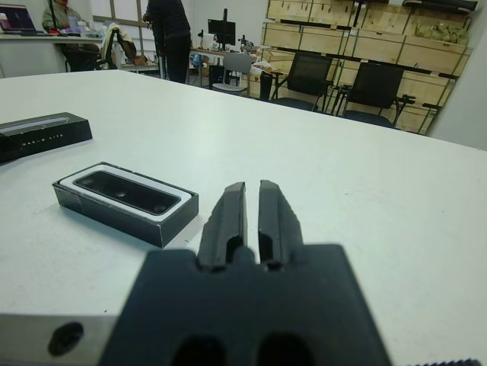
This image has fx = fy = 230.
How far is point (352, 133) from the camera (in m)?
0.490
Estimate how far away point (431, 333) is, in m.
0.135
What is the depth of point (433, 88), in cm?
235.3
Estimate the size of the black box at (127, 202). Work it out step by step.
Actual span ≈ 10.9 cm
Opposite edges: (61, 179), (187, 223)
Span in pixels = √((187 - 61)² + (223 - 179)²) = 133 px
